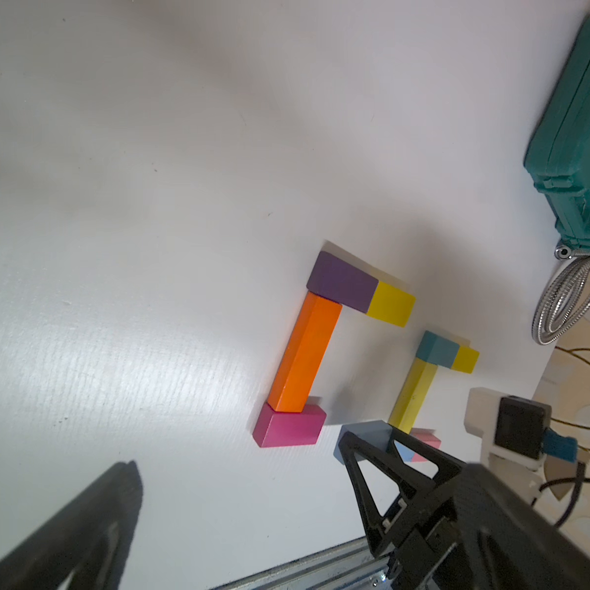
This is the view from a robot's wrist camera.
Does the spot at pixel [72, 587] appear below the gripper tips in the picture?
Yes.
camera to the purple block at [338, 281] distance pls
It's 0.249 m away.
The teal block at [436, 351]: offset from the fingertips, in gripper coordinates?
Measured from the fingertips in the tool frame, the teal block at [436, 351] lies 0.151 m right, 0.129 m down and 0.236 m forward.
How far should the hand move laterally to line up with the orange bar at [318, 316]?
Close to 0.014 m right.
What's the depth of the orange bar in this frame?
The orange bar sits about 0.250 m away.
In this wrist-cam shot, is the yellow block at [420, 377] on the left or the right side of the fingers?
From what I can see, right.
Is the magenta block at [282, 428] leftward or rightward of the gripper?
Looks like left.
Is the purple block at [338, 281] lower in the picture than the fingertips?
No.
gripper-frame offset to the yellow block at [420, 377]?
The fingertips will meet the yellow block at [420, 377] after a gripper-frame move of 0.133 m right, 0.153 m down and 0.222 m forward.
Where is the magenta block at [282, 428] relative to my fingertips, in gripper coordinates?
It's 0.013 m left, 0.117 m down and 0.124 m forward in the gripper's frame.
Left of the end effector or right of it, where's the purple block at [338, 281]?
Right, as far as I can tell.
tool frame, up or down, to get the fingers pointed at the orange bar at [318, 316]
In the gripper frame, pointing straight at the orange bar at [318, 316] requires the gripper to move down.
